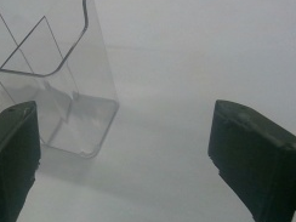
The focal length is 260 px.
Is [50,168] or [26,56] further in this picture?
[50,168]

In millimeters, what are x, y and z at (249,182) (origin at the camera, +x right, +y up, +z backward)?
(30, -22, -84)

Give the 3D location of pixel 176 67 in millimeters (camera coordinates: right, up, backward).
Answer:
(25, 40, -250)

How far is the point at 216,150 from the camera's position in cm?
9.9

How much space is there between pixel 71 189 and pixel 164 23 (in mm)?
202

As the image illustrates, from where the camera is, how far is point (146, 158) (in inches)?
7.55

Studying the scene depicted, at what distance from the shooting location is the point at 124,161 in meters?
0.191

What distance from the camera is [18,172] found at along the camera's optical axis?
75 mm

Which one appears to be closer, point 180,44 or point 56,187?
point 56,187

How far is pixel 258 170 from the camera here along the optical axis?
80 mm

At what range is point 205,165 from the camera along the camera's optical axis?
18.6 centimetres

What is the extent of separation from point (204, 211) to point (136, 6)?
0.817ft

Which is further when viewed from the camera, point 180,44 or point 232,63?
point 180,44

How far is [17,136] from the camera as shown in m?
0.074

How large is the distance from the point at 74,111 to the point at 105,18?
19.3 cm

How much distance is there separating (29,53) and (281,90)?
19.0cm

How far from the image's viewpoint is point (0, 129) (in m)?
0.073
